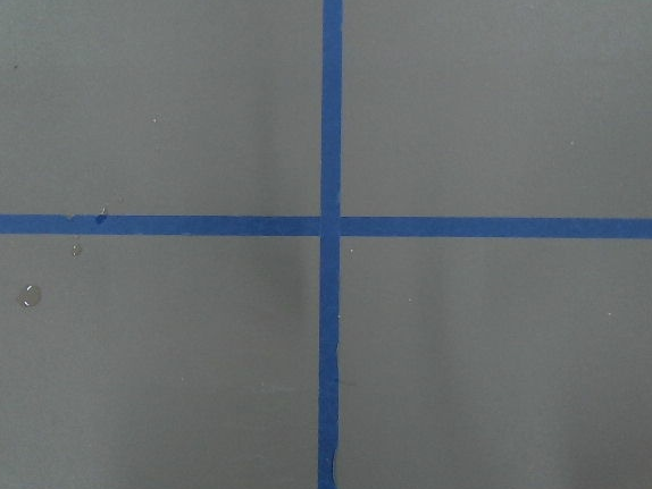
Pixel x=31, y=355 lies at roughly 10.6 in from the camera.
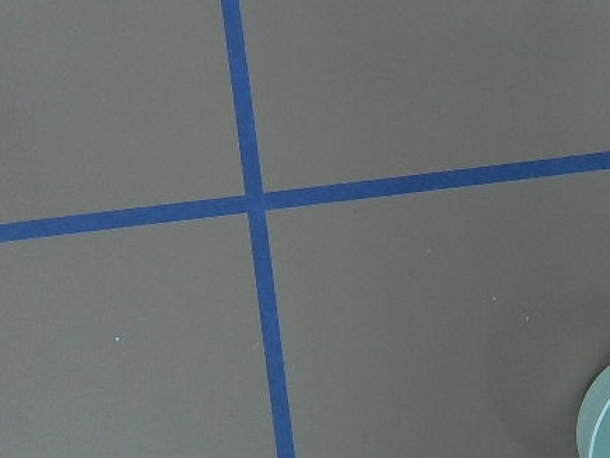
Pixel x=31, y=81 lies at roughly 14.5 in from the camera.
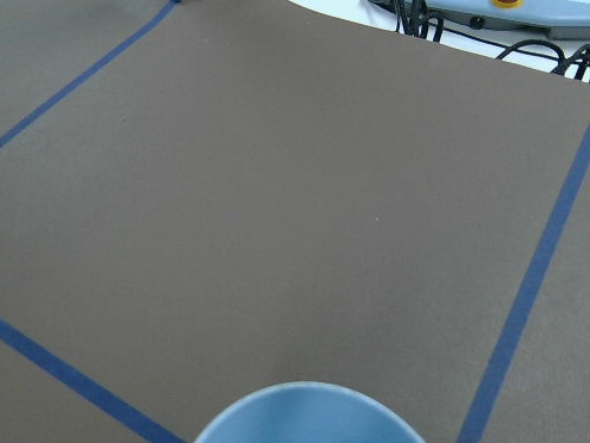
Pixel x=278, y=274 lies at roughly 13.8 in from the camera.
